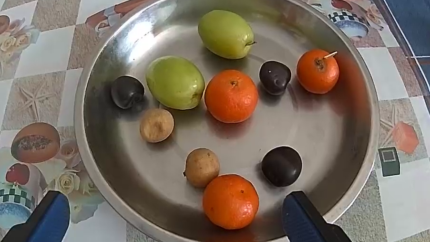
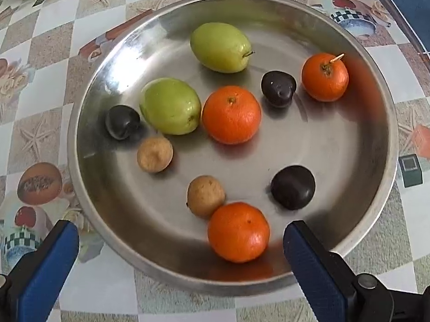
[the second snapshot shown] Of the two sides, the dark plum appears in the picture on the left.
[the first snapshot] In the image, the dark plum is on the right.
